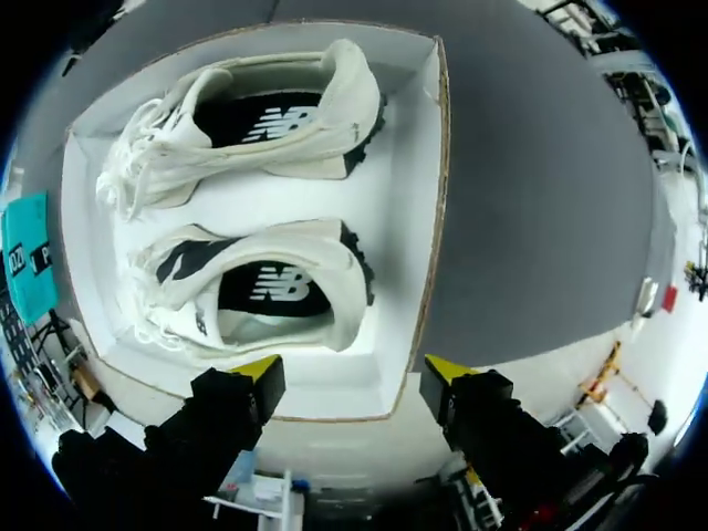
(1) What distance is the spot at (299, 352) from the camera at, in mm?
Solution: 255 mm
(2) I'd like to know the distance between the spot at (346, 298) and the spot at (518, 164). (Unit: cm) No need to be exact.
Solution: 26 cm
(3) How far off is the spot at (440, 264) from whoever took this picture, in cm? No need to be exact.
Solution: 24 cm
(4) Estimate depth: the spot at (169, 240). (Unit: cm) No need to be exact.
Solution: 17 cm
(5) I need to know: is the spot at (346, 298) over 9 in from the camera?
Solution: No
